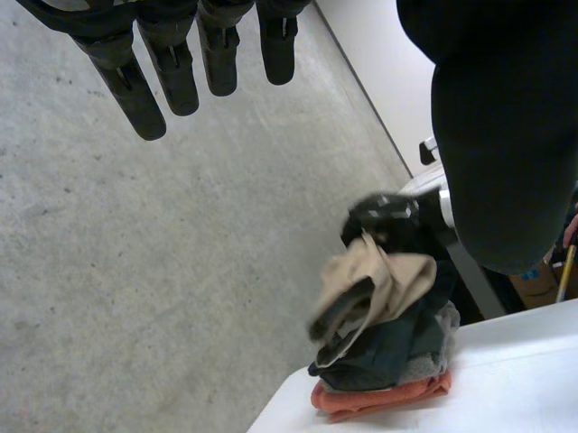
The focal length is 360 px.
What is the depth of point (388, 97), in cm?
247.5
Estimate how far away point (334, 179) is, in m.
1.59
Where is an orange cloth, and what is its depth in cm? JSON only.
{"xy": [378, 399], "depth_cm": 53.7}
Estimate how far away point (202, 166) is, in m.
0.97
